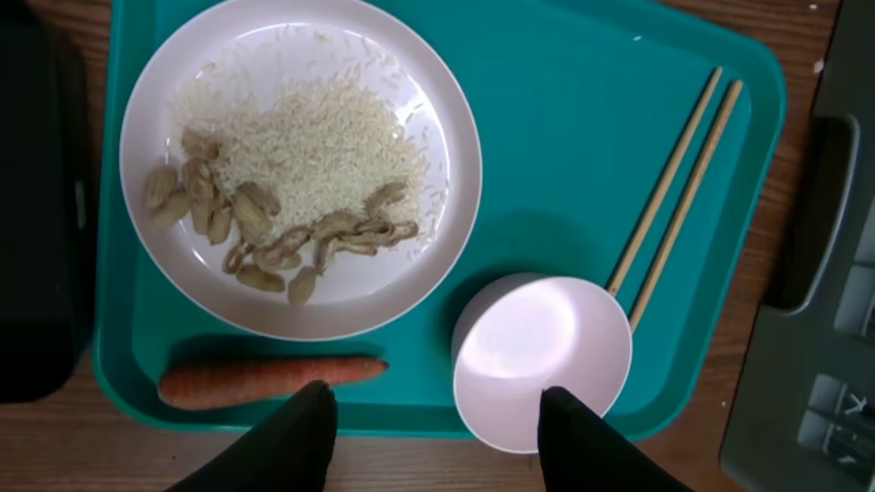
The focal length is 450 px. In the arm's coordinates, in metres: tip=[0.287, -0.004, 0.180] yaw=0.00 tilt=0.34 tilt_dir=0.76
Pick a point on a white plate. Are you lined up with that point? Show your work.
White plate: at (271, 40)
Spot straight below the gripper: (363, 240)
Error right in the image ≈ -0.044 m
Error up in the image ≈ 0.106 m
Image right, in the arm's axes = (cos(yaw), sin(yaw)) = (cos(0.00), sin(0.00)) = (1.000, 0.000)
Image up, in the arm's axes = (-sin(yaw), cos(yaw)) = (0.000, 1.000)
Move = error right · image right + error up · image up = -0.044 · (1.000, 0.000) + 0.106 · (0.000, 1.000) = (-0.044, 0.106) m
New position = tip + move = (0.287, -0.004) + (-0.044, 0.106) = (0.243, 0.102) m
Length of the move = √((-0.044)² + 0.106²) = 0.115 m
Lined up (within 0.02 m)? 0.115 ≥ 0.02, so no
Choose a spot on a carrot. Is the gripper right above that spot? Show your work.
Carrot: at (205, 384)
Spot straight below the gripper: (363, 240)
Error right in the image ≈ -0.090 m
Error up in the image ≈ -0.078 m
Image right, in the arm's axes = (cos(yaw), sin(yaw)) = (cos(0.00), sin(0.00)) = (1.000, 0.000)
Image up, in the arm's axes = (-sin(yaw), cos(yaw)) = (0.000, 1.000)
Move = error right · image right + error up · image up = -0.090 · (1.000, 0.000) + (-0.078) · (0.000, 1.000) = (-0.090, -0.078) m
New position = tip + move = (0.287, -0.004) + (-0.090, -0.078) = (0.197, -0.082) m
Length of the move = √((-0.090)² + (-0.078)²) = 0.119 m
Lined up (within 0.02 m)? 0.119 ≥ 0.02, so no
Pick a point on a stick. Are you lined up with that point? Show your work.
Stick: at (728, 107)
Spot straight below the gripper: (363, 240)
Error right in the image ≈ 0.258 m
Error up in the image ≈ 0.084 m
Image right, in the arm's axes = (cos(yaw), sin(yaw)) = (cos(0.00), sin(0.00)) = (1.000, 0.000)
Image up, in the arm's axes = (-sin(yaw), cos(yaw)) = (0.000, 1.000)
Move = error right · image right + error up · image up = 0.258 · (1.000, 0.000) + 0.084 · (0.000, 1.000) = (0.258, 0.084) m
New position = tip + move = (0.287, -0.004) + (0.258, 0.084) = (0.545, 0.080) m
Length of the move = √(0.258² + 0.084²) = 0.271 m
Lined up (within 0.02 m)? 0.271 ≥ 0.02, so no
